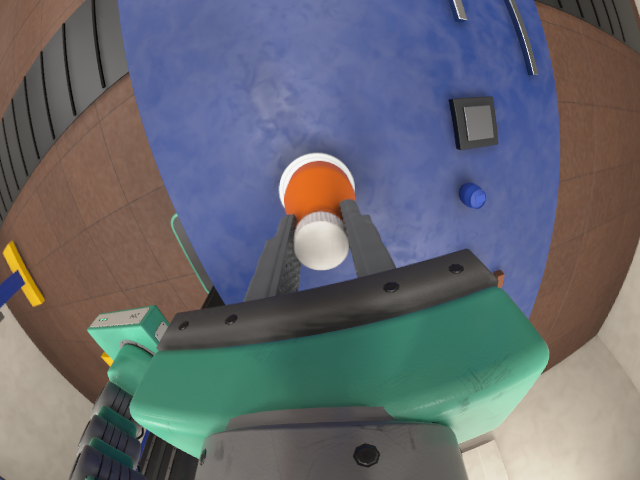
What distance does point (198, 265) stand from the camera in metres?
1.165

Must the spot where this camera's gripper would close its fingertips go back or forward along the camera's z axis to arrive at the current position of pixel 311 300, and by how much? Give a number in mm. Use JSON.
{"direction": "back", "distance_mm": 113}

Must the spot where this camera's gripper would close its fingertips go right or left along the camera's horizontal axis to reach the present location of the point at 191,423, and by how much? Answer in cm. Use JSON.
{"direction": "left", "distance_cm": 3.0}

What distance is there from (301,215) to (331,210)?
0.074 feet

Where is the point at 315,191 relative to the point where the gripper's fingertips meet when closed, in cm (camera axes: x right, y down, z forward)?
(-0.4, -2.2, -0.2)

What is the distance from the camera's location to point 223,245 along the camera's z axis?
1.486ft

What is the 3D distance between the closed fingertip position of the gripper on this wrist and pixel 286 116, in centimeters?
25.0

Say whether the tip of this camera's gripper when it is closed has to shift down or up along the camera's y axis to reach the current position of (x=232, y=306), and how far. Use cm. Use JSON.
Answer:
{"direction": "down", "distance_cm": 3.7}

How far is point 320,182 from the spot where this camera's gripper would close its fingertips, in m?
0.032

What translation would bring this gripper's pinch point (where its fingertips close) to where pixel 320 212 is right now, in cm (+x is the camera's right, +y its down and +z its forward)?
(0.0, -0.3, -3.3)

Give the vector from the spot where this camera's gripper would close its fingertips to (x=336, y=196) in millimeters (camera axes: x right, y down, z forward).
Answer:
(12, -19, -1)

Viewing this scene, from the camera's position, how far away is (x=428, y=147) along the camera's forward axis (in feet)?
1.224

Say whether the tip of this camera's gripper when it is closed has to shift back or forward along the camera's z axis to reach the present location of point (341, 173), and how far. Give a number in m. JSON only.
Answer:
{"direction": "forward", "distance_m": 0.026}

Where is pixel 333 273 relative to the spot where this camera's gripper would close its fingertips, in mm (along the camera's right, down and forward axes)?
(26, 80, 299)

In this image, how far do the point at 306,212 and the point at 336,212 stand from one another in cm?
2.1

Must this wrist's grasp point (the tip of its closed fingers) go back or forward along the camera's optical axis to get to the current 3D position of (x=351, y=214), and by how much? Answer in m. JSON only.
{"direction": "back", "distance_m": 0.037}

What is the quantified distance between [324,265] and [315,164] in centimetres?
10.5

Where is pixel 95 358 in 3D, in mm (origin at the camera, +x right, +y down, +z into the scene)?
(-3211, 1695, 2204)

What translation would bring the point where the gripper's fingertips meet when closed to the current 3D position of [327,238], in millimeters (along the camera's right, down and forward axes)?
(4, 13, -40)

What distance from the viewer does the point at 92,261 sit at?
1.456 metres
